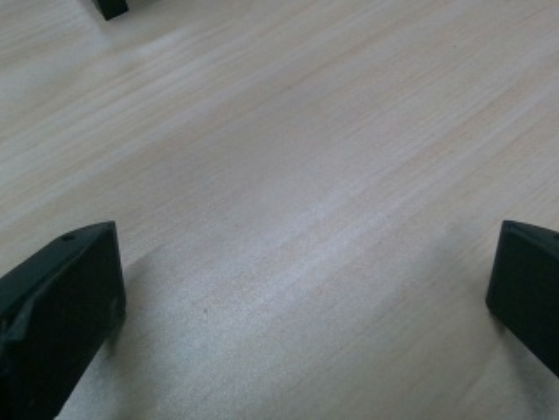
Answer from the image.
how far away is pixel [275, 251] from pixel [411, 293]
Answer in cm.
I'd say 3.8 cm.
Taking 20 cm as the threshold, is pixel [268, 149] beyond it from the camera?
no
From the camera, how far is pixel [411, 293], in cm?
Around 10.2 cm.
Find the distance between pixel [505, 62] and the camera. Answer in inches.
Estimated at 5.6 in.
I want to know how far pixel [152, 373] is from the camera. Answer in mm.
That's 92 mm.
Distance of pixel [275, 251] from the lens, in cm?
Roughly 10.7 cm.
